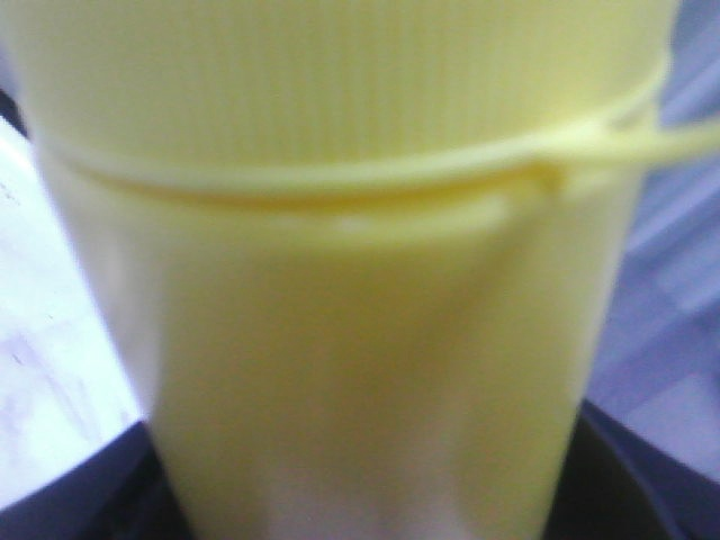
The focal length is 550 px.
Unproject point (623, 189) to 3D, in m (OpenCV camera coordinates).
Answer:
(0.141, -0.036, 0.294)

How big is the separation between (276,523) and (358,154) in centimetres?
4.6

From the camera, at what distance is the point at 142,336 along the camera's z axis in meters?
0.076

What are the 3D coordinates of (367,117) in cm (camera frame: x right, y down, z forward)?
(0.1, -1.7, 6.9)

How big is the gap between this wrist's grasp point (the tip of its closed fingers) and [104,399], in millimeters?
182

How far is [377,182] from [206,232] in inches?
0.94

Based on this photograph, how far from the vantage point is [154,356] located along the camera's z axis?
74 mm

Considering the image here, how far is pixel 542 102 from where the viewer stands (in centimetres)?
12.9

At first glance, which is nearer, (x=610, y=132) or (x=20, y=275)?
(x=610, y=132)

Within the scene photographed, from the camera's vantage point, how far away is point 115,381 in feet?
0.859

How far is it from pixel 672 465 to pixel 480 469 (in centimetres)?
2.3

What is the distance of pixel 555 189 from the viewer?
0.154 metres

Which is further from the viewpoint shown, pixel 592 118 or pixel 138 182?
pixel 592 118

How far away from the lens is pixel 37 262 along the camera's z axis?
0.907 ft

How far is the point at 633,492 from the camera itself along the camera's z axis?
0.061 meters

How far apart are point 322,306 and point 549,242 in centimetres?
9.9

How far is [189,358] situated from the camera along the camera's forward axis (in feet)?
0.234

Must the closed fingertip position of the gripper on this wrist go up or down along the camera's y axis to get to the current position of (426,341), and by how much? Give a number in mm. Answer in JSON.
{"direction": "up", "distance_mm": 21}

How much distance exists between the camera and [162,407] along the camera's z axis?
7.3 cm

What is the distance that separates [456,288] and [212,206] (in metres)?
0.036

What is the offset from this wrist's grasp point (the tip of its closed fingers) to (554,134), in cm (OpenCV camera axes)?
(5.3, -6.7, 4.2)

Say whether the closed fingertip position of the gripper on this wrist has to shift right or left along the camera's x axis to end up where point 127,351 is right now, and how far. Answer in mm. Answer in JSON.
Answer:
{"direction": "left", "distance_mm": 37}

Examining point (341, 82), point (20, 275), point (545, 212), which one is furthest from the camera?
point (20, 275)

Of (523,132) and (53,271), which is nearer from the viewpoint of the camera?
(523,132)

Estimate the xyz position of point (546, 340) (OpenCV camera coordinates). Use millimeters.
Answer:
(36, 16, 107)

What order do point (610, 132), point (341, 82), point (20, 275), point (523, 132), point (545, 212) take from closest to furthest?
point (341, 82) < point (523, 132) < point (545, 212) < point (610, 132) < point (20, 275)
